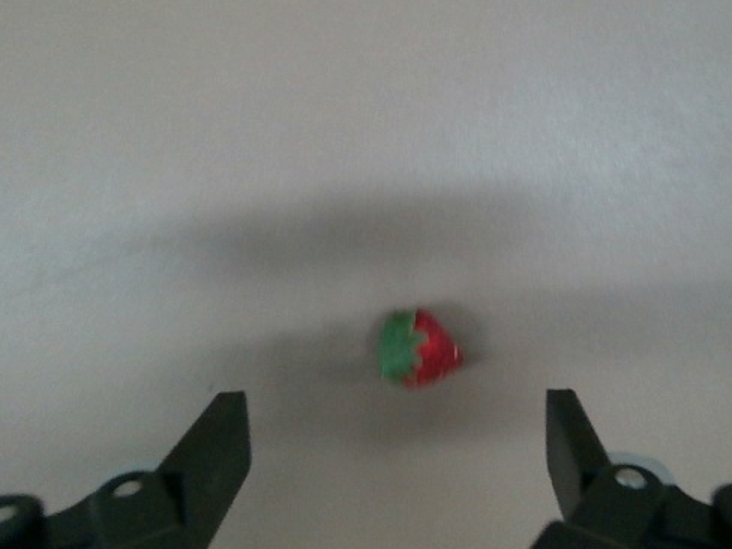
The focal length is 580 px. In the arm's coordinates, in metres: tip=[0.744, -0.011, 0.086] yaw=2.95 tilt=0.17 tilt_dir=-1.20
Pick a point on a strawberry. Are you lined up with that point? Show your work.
Strawberry: pixel (419, 350)
Going straight down, the gripper lands at: (427, 340)
Offset right in the image ≈ -0.003 m
Offset up in the image ≈ -0.004 m
Image right, in the arm's axes = (cos(yaw), sin(yaw)) = (cos(2.95), sin(2.95)) = (-0.982, 0.190)
Image up, in the arm's axes = (-sin(yaw), cos(yaw)) = (-0.190, -0.982)
Move = offset right · image right + offset up · image up = -0.003 · (-0.982, 0.190) + (-0.004) · (-0.190, -0.982) = (0.004, 0.003) m
Goal = tip + move = (0.744, -0.011) + (0.004, 0.003) = (0.748, -0.008) m
Distance to move = √(0.004² + 0.003²) = 0.005 m
Lined up (within 0.02 m)? 0.005 < 0.02, so yes
